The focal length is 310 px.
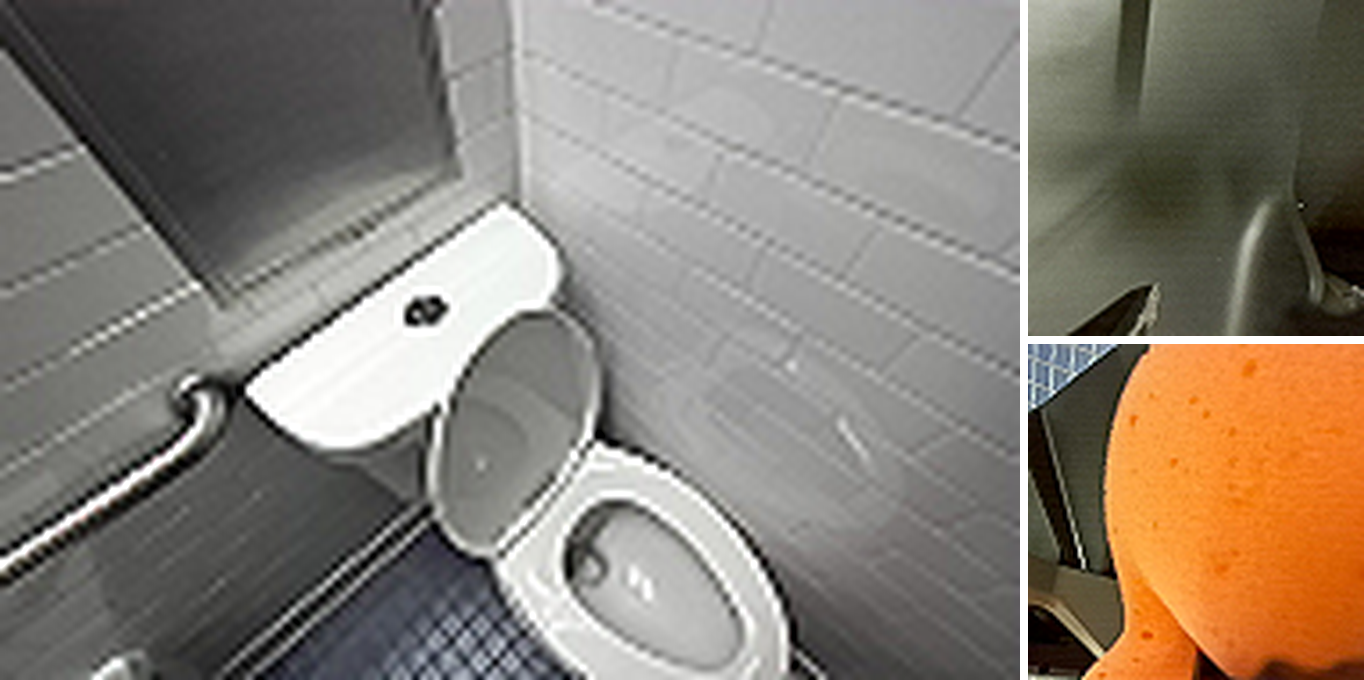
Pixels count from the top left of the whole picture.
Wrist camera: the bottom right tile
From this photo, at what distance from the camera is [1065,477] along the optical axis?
1.373 feet

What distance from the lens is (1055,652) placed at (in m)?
0.22

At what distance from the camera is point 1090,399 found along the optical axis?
38.1 centimetres

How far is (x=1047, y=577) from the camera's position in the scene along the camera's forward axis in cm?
21.7

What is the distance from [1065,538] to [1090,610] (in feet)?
0.68

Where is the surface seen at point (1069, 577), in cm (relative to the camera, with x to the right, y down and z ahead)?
(-9.6, 5.0, 23.1)

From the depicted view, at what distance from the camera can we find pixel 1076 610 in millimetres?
224

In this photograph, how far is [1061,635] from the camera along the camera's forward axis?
0.23 m

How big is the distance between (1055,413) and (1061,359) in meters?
0.30

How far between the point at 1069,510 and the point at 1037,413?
141 millimetres

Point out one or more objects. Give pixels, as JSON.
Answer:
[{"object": "sponge", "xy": [1287, 506]}]

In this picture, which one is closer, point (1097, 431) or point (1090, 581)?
point (1090, 581)

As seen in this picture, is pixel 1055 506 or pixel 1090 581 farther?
pixel 1055 506

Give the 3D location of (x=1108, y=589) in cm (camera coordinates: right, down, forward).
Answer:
(-7.2, 6.3, 25.2)

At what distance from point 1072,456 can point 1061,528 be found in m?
0.10

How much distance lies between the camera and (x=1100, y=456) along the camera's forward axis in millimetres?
385

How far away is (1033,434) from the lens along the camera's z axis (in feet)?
1.34
